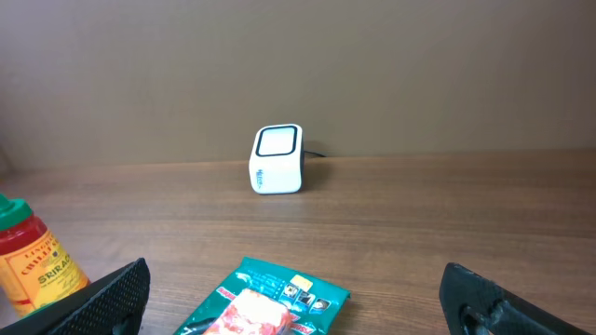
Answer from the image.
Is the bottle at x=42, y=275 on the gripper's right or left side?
left

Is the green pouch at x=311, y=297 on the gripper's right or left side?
right

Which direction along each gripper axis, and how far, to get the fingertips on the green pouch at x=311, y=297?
right by 1.5 cm, down by 16.7 cm, forward by 14.3 cm

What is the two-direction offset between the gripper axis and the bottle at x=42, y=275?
left by 22.9 cm, down by 13.1 cm

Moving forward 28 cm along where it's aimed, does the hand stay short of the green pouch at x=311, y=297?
nope

